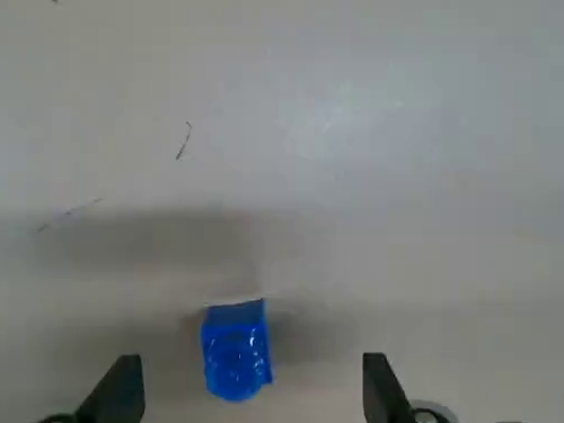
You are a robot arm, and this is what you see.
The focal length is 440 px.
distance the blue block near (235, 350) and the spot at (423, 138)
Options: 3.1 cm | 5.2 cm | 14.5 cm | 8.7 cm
14.5 cm
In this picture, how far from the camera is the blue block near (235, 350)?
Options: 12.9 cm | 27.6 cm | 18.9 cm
18.9 cm
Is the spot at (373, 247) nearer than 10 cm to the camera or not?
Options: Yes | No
No
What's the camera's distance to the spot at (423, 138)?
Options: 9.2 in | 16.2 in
9.2 in
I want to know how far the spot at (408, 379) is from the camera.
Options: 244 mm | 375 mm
244 mm
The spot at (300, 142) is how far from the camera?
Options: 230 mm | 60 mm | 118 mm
230 mm
